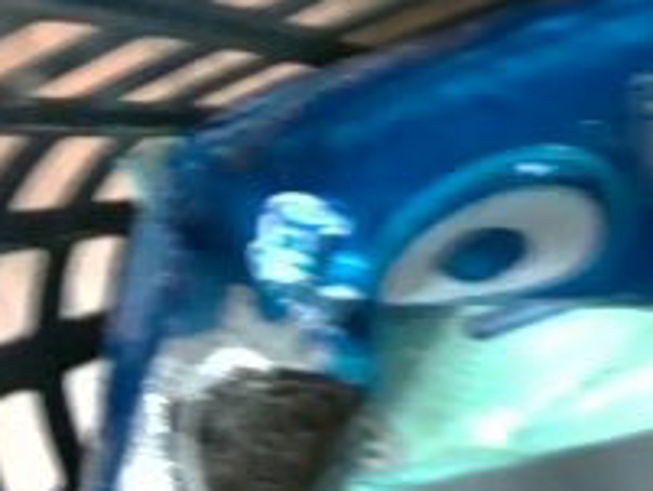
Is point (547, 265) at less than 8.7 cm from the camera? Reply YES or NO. NO
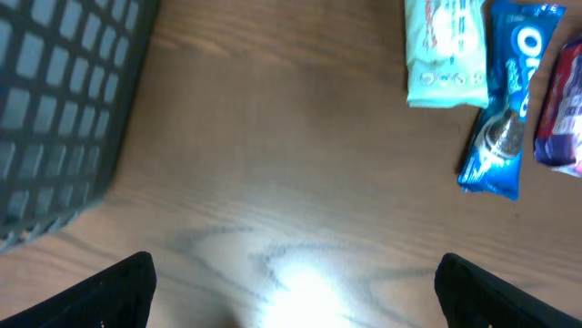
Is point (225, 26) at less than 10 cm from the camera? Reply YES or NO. NO
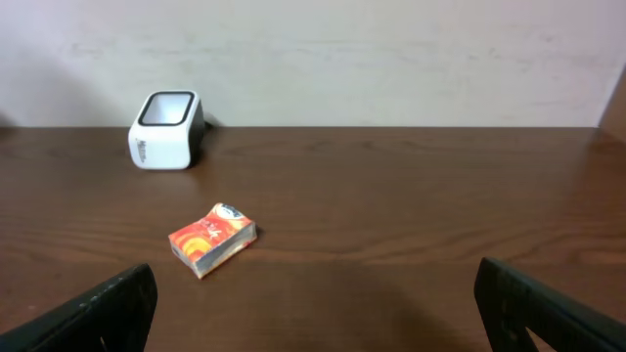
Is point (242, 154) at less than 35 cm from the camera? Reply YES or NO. NO
